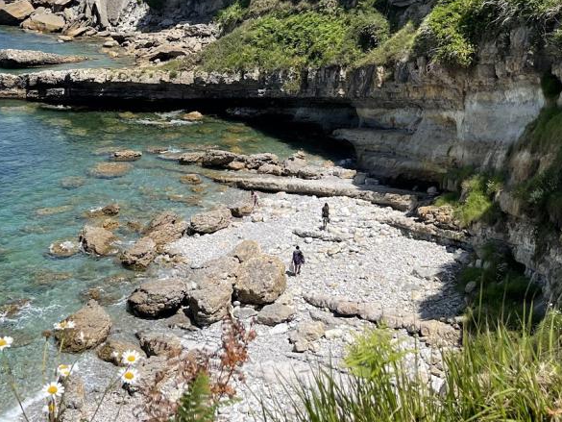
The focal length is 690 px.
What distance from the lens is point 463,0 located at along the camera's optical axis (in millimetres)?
31251

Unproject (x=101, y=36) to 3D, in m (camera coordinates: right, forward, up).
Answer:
(-18.14, 67.48, 17.61)

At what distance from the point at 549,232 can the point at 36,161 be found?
1045 inches

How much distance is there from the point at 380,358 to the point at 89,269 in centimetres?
2137

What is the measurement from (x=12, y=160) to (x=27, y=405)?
21.1m

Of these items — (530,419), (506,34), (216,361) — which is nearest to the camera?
(530,419)

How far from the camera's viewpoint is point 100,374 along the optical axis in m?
19.8

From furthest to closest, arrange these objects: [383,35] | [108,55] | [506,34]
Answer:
[108,55]
[383,35]
[506,34]

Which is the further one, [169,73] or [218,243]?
[169,73]

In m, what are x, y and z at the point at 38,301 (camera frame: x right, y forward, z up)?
(-8.40, 23.27, -3.12)

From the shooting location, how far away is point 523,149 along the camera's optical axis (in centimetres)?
2456

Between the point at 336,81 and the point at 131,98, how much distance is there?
16.1m

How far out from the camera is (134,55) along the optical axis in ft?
196

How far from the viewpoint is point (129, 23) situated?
69528mm

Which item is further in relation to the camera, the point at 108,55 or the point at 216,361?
the point at 108,55

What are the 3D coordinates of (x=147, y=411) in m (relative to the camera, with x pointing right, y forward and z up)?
(-1.02, 5.18, -1.51)

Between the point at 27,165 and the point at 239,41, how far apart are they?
18024mm

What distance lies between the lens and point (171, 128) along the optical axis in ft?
143

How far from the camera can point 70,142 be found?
131 ft

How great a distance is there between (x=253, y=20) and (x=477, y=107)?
2507 centimetres

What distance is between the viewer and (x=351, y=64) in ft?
126

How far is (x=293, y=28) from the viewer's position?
1794 inches

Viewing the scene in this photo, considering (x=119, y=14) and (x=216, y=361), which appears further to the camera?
(x=119, y=14)
